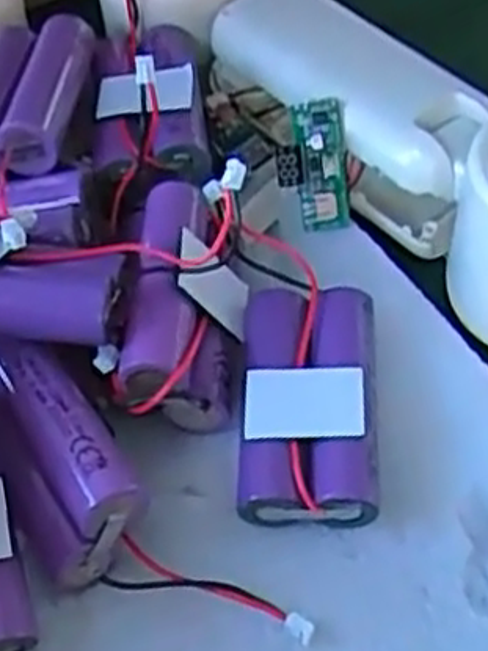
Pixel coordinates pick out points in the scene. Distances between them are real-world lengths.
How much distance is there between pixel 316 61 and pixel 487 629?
0.193 m

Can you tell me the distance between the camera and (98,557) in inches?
9.90

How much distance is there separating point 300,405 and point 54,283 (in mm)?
69

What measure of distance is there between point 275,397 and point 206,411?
0.020m

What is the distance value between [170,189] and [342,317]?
64mm

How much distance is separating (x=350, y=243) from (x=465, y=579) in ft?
0.374

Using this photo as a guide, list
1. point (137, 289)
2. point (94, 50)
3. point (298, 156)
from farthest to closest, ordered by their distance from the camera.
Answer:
1. point (94, 50)
2. point (298, 156)
3. point (137, 289)

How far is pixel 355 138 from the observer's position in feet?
1.044

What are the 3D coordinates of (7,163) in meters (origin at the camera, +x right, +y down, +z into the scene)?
(-0.068, -0.047, 0.308)

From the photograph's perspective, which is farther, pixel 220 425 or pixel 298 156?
pixel 298 156

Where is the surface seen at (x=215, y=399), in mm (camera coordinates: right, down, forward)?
(-8, 20, 276)

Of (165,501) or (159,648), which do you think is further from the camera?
(165,501)

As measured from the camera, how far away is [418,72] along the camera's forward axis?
1.059ft

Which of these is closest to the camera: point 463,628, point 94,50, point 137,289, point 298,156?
point 463,628

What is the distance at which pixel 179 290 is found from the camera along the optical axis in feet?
0.896

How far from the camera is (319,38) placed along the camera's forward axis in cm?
34.6

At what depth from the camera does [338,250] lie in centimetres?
31.8

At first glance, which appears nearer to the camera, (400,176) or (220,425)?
(220,425)

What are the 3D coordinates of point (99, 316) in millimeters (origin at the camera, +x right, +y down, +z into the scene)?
(-36, -2, 259)

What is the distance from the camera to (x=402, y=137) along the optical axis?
310mm

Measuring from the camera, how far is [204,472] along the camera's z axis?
27.7 cm

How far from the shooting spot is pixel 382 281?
1.001 ft

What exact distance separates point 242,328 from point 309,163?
0.059m
